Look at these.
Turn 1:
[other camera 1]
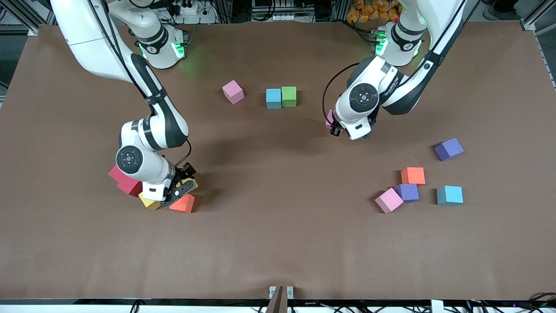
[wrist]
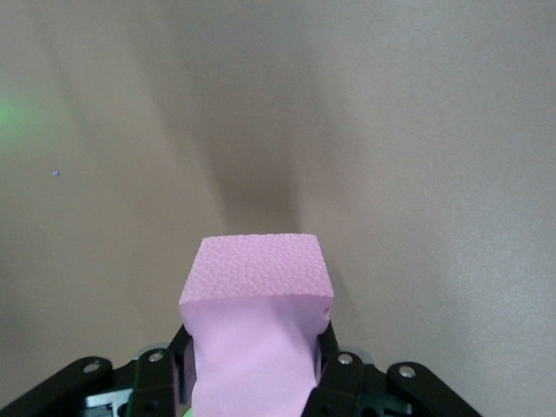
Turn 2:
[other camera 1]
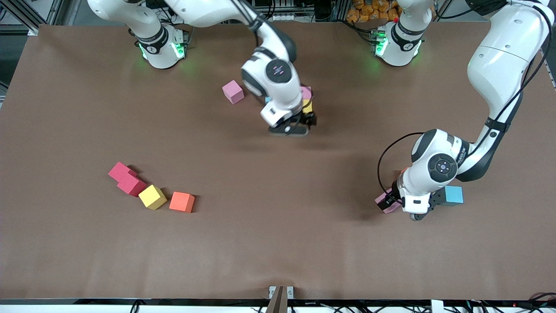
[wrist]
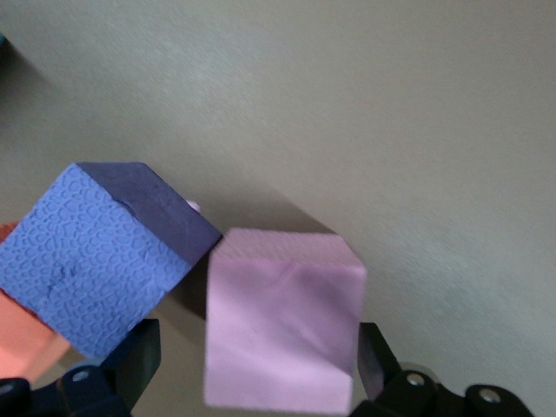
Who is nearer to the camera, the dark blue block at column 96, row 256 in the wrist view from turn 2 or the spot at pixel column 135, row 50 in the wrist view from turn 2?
The dark blue block at column 96, row 256 in the wrist view from turn 2
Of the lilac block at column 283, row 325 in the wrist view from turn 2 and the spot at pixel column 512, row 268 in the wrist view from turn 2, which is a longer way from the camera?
The spot at pixel column 512, row 268 in the wrist view from turn 2
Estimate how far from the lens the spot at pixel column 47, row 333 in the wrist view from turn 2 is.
14.1 cm
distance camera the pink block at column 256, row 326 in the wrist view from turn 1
13.1 cm
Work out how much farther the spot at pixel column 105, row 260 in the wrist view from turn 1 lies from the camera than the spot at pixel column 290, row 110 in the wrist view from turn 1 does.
9.2 cm
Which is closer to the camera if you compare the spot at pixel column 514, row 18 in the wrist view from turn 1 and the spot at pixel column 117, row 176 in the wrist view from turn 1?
The spot at pixel column 514, row 18 in the wrist view from turn 1
